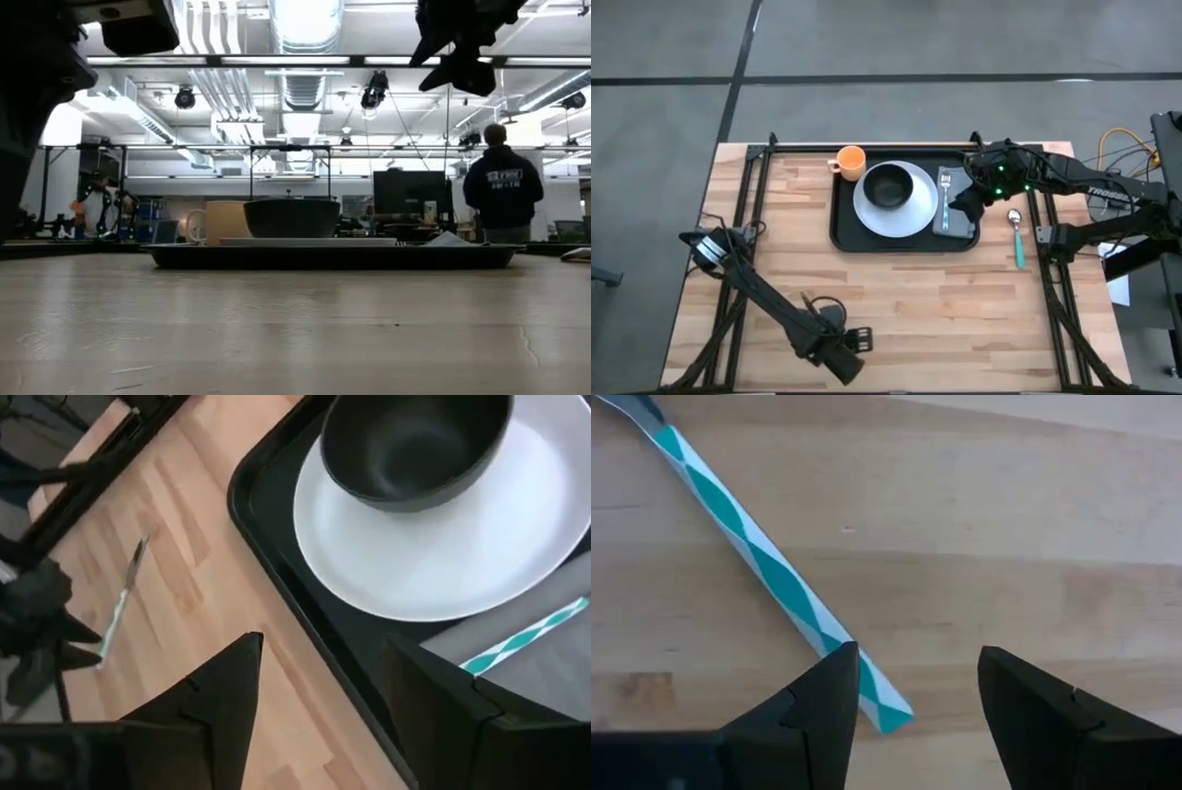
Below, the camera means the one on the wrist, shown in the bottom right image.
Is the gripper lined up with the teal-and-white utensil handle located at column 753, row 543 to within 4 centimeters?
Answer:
No.
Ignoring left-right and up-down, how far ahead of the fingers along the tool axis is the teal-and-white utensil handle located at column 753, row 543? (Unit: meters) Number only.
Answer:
0.011
